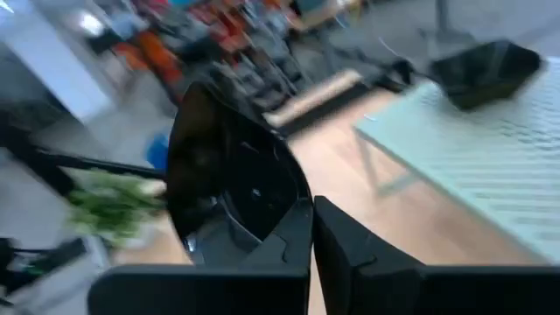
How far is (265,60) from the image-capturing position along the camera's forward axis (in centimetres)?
248.3

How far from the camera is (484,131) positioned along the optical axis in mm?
267

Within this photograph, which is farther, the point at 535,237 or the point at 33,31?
the point at 33,31

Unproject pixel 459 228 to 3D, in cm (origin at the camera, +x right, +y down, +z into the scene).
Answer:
(22.0, 8.6, 34.4)

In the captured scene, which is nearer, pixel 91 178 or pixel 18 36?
pixel 91 178

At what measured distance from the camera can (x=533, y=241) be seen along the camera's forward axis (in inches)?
7.06

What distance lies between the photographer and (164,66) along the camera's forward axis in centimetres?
269.6

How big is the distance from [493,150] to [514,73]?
108 mm

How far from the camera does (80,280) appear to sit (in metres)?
0.61

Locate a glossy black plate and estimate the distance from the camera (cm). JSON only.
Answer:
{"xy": [232, 185], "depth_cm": 13.3}

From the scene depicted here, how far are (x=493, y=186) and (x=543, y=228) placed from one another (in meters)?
0.04

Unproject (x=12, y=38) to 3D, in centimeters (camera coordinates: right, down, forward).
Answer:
(-353.6, -159.3, 367.3)

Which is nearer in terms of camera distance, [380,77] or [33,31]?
[380,77]

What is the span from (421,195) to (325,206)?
0.37 metres

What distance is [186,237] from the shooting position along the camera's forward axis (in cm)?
14.5

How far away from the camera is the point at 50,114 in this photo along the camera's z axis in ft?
13.40

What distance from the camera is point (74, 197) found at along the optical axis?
58.0 cm

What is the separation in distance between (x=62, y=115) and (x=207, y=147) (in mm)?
5238
